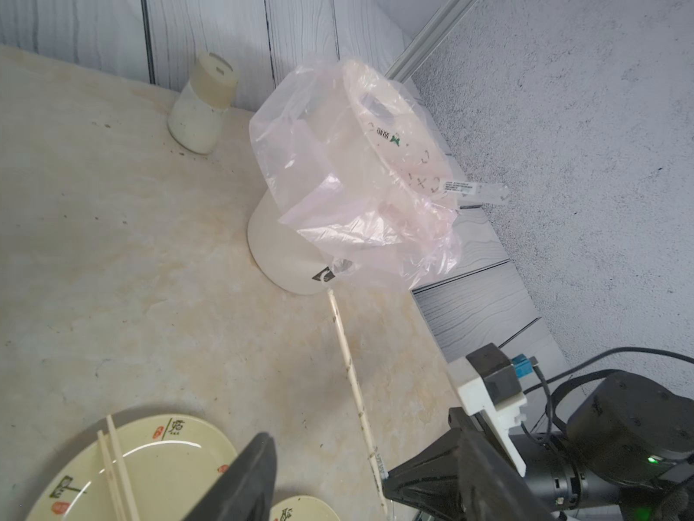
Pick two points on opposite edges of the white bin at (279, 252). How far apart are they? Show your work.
Actual span ≈ 13.9 cm
Edge pixels: (251, 216), (320, 291)
Span in pixels = √((320 - 251)² + (291 - 216)²) = 102 px
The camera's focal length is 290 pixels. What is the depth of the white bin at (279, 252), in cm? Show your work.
Distance = focal length · actual span / span in pixels = 290 · 13.9 / 102 = 39.5 cm
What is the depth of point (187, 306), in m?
0.328
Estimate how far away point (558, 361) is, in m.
0.597
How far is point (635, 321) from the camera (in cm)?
51.5
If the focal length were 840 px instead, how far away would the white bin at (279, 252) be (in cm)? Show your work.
Distance = focal length · actual span / span in pixels = 840 · 13.9 / 102 = 114.5 cm
